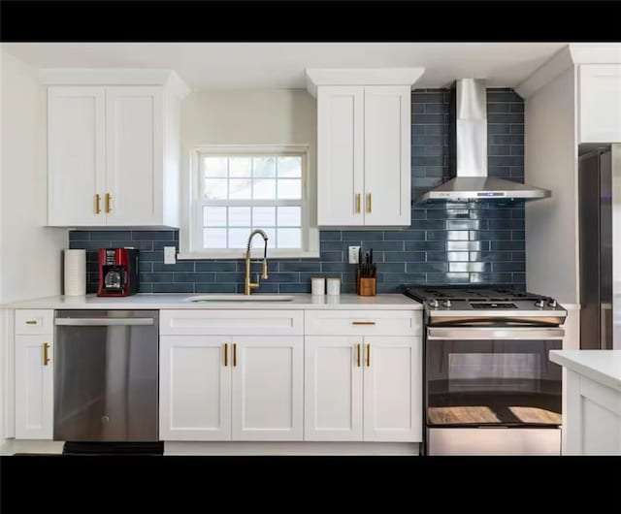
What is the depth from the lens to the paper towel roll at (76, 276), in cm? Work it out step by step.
Edge pixels: (75, 249), (75, 297)
Physical size parallel to the image plane ≈ 32.1 cm
Size in pixels = 297 − 249 = 48 px
Focal length ≈ 440 px
Depth = focal length × physical size ÷ size in pixels = 440 × 32.1 ÷ 48 = 294.2 cm
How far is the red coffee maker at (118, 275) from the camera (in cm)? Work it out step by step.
Edge pixels: (118, 247), (118, 296)
Physical size parallel to the image plane ≈ 32.2 cm
Size in pixels = 296 − 247 = 49 px
Depth = focal length × physical size ÷ size in pixels = 440 × 32.2 ÷ 49 = 289.1 cm
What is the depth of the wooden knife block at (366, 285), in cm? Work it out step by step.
Edge pixels: (357, 286), (377, 286)
Physical size parallel to the image plane ≈ 13.6 cm
Size in pixels = 377 − 357 = 20 px
Depth = focal length × physical size ÷ size in pixels = 440 × 13.6 ÷ 20 = 299.2 cm
